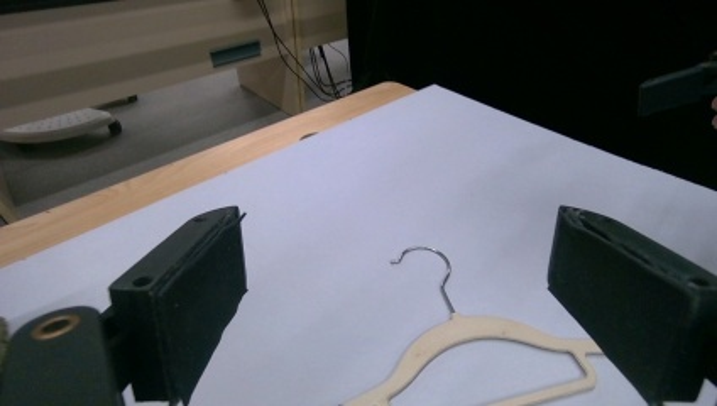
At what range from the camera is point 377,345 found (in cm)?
27.4

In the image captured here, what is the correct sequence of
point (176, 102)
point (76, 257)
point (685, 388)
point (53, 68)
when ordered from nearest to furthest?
1. point (685, 388)
2. point (76, 257)
3. point (53, 68)
4. point (176, 102)

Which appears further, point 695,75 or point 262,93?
point 262,93

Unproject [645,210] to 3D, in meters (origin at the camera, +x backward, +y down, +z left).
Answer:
(-0.394, 0.008, -0.310)

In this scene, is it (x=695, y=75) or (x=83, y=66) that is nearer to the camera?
(x=695, y=75)

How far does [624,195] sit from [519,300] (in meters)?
0.22

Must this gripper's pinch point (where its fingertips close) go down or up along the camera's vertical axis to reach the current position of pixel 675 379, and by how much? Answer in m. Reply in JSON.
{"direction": "down", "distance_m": 0.023}

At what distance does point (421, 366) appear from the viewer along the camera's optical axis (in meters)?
0.26

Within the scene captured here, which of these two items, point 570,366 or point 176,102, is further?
point 176,102

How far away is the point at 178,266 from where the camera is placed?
6.8 cm

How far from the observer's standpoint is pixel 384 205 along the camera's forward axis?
1.304 ft

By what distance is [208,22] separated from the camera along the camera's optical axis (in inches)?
51.91

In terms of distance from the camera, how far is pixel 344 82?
1.95 m

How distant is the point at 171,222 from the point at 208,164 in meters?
0.13

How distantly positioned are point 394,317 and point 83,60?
1.32 metres

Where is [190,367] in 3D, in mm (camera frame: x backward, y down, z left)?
(-69, 31, 32)

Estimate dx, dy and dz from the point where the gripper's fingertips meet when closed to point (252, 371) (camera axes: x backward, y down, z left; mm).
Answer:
(-145, 111, 85)

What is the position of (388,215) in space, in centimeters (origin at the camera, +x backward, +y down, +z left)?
(-38.5, 1.3, -3.0)

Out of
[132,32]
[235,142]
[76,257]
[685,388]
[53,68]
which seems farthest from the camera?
[132,32]

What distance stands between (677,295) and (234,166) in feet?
1.57

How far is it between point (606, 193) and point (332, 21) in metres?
1.56

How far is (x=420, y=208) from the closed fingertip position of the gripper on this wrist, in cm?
28.6

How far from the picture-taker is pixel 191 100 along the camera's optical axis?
192.7 cm

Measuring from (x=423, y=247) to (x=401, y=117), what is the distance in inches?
10.26

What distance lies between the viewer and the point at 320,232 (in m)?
0.36

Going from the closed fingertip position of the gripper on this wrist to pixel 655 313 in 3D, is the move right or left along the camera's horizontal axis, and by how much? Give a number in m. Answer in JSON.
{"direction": "right", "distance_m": 0.043}

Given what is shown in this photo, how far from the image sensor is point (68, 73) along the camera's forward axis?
1.12m
